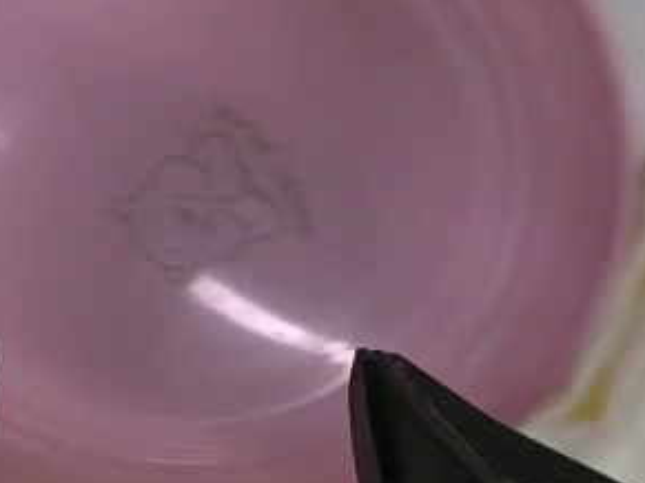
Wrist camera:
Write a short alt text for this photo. Close-up of a pink dish with a faint cartoon print
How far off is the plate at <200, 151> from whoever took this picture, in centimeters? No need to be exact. Close to 22 centimetres.
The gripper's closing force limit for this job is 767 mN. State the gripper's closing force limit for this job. The closing force limit is 767 mN.
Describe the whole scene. A shiny pink dish fills most of the view, with a faint cartoon face and some blurry lettering printed on it. A dark, pointed gripper part reaches in from the bottom edge, and a blurry white and yellowish area shows at the right.
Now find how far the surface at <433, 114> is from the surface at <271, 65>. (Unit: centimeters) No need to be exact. That's roughly 4 centimetres.
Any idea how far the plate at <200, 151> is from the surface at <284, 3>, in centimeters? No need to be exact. Around 4 centimetres.
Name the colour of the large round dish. The large round dish is pink.
